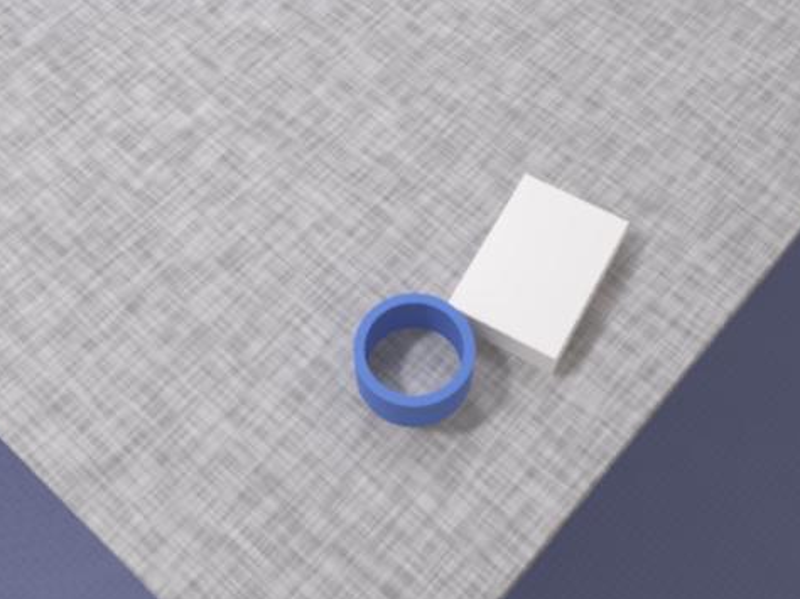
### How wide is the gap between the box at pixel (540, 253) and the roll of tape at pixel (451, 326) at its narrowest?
0.5 cm

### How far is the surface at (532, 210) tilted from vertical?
90°

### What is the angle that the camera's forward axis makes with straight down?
25°

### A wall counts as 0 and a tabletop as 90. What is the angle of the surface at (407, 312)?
0°

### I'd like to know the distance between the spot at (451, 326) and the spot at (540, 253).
9.8 cm

